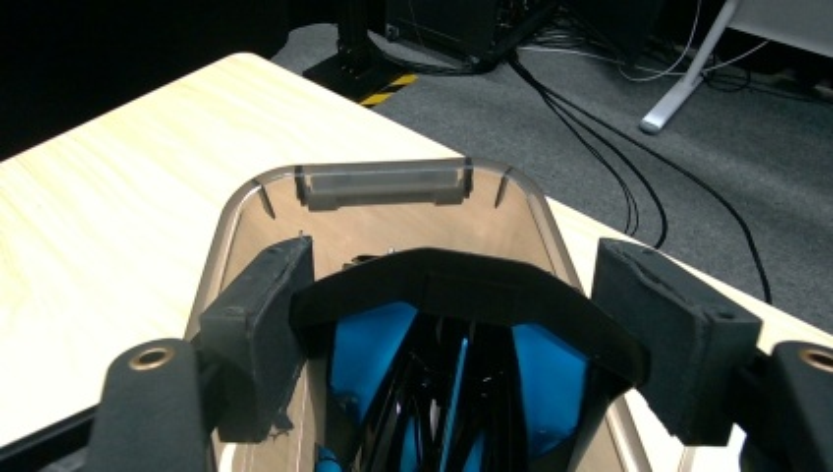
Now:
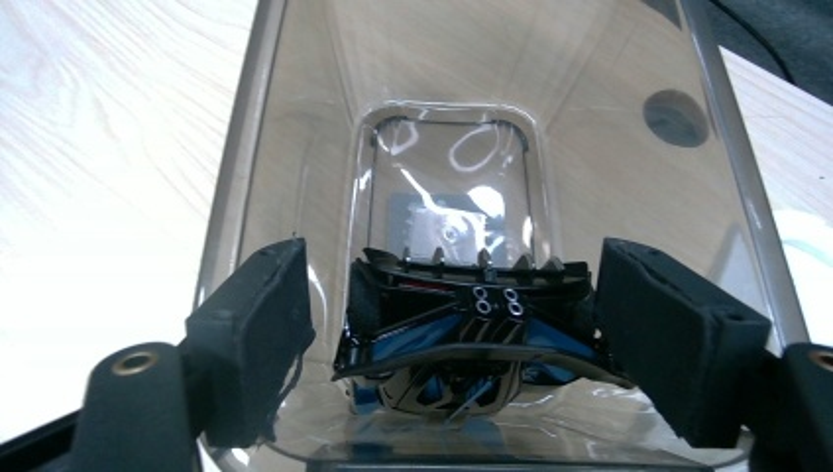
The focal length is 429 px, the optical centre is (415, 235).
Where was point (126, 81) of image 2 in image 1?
[97, 308]
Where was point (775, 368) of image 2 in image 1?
on the gripper
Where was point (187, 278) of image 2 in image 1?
out of view
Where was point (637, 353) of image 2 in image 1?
on the gripper
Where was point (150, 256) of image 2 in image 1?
out of view
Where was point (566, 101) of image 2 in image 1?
hidden
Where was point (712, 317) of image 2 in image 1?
on the gripper
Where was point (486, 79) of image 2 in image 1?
hidden
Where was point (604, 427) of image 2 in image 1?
out of view
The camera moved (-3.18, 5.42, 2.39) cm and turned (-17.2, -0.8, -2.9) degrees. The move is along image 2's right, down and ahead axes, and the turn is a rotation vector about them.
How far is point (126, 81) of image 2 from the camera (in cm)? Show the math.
Same point in image 1: (97, 308)
Lens distortion: small
Without the rotation = (97, 308) rotated by (17.2, 0.8, 2.9) degrees = (106, 162)
Parallax in y = 162 - 81 = 81 px
Pixels from centre = 162 - 235 = -73 px
Depth = (focal length × move down - pixels from centre × move ahead) / parallax = (429 × 5.42 - (-73) × 2.39) / 81 = (2325.18 - (-174.47)) / 81 = 2499.65 / 81 = 30.9 cm
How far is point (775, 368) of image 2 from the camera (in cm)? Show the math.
Same point in image 1: it moves with the camera, so can't triangulate
Depth by eye ≈ 6.1 cm
